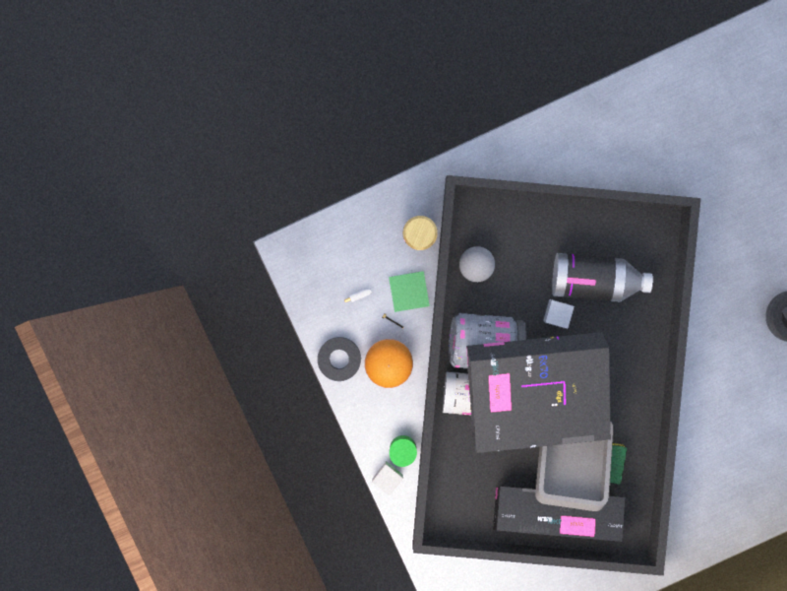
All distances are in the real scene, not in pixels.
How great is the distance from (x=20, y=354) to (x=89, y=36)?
28.03 inches

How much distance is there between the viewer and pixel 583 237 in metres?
2.311

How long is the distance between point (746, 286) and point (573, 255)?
0.971 feet

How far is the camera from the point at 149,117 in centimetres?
312.2

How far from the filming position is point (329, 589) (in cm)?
316.5

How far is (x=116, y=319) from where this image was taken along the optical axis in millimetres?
2325

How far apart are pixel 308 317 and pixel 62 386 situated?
1.869 feet

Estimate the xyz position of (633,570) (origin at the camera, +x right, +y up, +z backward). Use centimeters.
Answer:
(38.0, -43.6, -226.1)

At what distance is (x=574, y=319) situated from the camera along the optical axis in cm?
231.6

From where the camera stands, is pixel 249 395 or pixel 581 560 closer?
pixel 581 560

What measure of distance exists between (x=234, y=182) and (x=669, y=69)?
1.151 meters

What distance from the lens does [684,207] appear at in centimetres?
229.3

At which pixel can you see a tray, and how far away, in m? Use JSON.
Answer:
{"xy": [575, 475], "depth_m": 2.270}

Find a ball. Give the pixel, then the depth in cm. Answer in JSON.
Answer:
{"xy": [477, 264], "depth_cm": 225.7}

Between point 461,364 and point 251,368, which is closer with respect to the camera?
point 461,364

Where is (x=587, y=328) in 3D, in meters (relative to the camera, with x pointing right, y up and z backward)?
(0.316, -0.054, -2.317)

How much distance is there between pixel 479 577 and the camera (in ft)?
7.669

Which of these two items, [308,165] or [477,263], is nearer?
[477,263]

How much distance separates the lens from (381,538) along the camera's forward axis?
3160 millimetres
